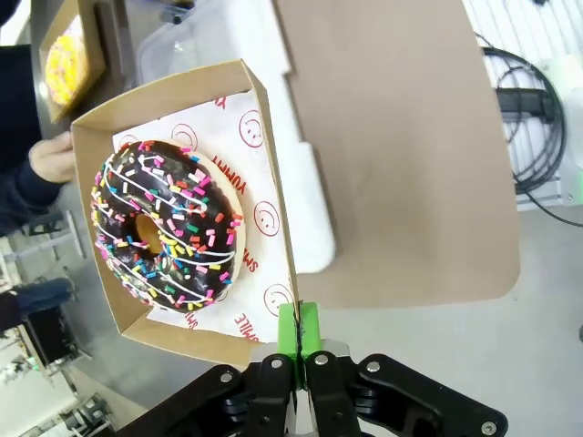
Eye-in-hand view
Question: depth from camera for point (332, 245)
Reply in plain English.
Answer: The depth of point (332, 245) is 0.454 m.

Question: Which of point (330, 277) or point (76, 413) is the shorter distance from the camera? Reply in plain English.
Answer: Weighing point (330, 277) against point (76, 413) for camera distance, the nearer is point (330, 277).

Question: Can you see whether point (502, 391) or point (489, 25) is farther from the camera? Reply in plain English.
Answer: Of point (502, 391) and point (489, 25), the camera is farther from point (502, 391).

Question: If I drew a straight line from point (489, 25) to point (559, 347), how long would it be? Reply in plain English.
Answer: Measured in 3D, the distance from point (489, 25) to point (559, 347) is 1.221 m.

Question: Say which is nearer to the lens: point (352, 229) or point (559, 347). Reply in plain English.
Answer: Checking point (352, 229) against point (559, 347), the one with less depth is point (352, 229).

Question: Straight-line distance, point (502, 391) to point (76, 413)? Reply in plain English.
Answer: Taking depth into account, point (502, 391) and point (76, 413) are 6.587 m apart.

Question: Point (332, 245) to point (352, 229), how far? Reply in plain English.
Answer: The distance of point (332, 245) from point (352, 229) is about 0.035 m.

